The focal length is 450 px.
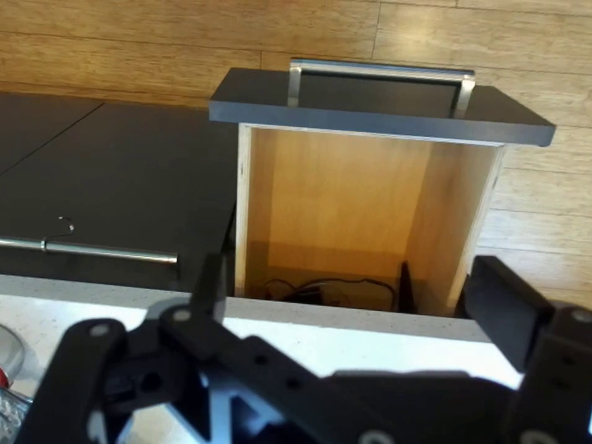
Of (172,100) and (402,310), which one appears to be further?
(172,100)

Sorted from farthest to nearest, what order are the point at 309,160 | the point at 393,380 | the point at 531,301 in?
the point at 309,160
the point at 531,301
the point at 393,380

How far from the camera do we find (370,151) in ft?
1.804

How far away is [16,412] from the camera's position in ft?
1.505

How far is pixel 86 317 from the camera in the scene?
0.481 meters

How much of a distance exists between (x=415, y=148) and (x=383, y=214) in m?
0.093

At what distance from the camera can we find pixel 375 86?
17.33 inches

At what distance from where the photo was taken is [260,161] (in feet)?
1.646

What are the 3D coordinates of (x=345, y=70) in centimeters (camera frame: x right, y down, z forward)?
(4.6, -14.1, 42.7)

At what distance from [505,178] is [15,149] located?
4.304 feet

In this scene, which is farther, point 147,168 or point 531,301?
point 147,168

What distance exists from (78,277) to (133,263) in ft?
0.215

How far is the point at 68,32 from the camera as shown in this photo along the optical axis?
122.3cm

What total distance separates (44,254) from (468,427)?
1.890 feet

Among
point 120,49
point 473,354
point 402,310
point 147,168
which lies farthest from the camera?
point 120,49

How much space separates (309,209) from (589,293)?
1441 millimetres

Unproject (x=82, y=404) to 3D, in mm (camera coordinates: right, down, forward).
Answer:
(-40, 34, 83)

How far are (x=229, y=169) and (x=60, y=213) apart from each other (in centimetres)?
32.8

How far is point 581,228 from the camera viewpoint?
1.500m

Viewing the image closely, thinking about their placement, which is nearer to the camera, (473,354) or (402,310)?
(473,354)

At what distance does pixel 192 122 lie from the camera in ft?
3.737

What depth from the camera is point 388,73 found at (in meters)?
0.427

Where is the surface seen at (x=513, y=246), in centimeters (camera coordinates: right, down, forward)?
(70.4, 7.9, 153.1)
